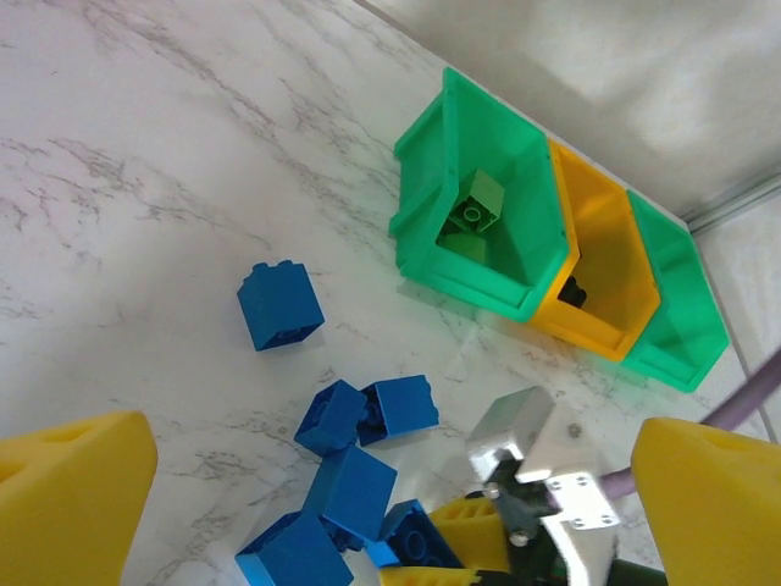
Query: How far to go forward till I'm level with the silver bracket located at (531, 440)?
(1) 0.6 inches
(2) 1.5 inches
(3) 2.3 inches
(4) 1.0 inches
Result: 3
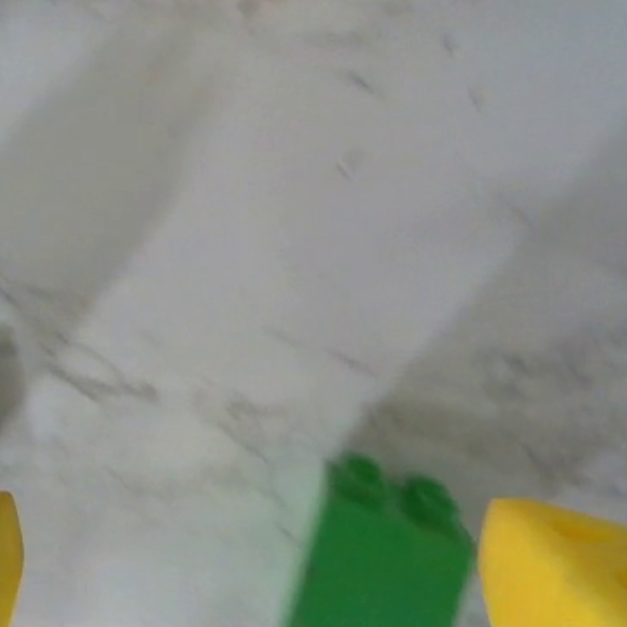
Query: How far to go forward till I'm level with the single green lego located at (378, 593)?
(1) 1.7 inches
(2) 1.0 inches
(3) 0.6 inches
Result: 2
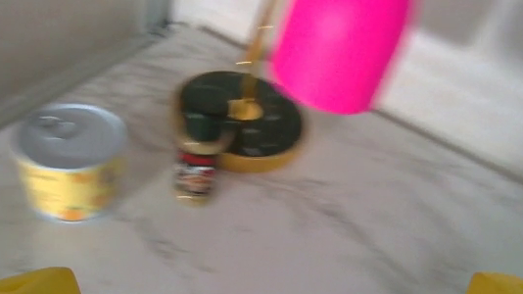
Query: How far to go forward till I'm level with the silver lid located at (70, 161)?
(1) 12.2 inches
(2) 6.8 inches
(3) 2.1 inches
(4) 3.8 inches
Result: 2
